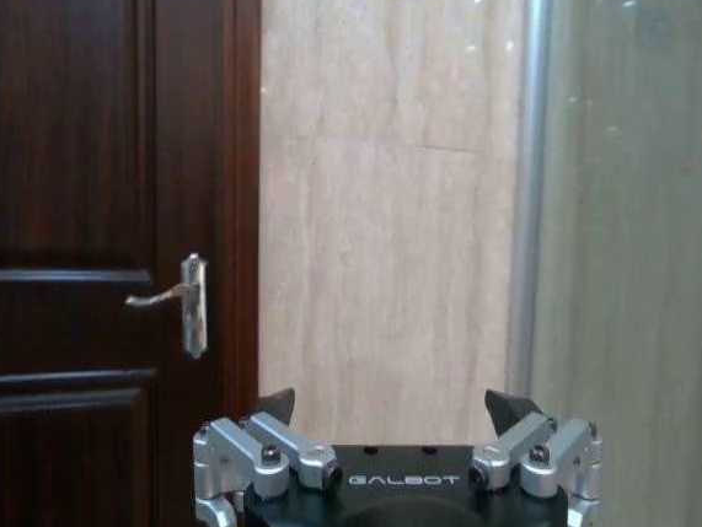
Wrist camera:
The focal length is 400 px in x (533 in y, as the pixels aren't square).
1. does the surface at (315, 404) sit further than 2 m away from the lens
no
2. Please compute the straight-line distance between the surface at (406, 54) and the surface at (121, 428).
The distance is about 0.740 m.
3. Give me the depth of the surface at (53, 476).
About 0.746 m from the camera.
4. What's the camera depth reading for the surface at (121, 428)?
Roughly 0.764 m from the viewpoint.
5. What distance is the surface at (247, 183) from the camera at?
Its depth is about 0.670 m.
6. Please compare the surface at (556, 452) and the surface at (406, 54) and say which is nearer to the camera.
The surface at (556, 452) is nearer the lens.
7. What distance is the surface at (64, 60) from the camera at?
It's 0.708 m away.
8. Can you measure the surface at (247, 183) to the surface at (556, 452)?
My estimate is 0.605 m.
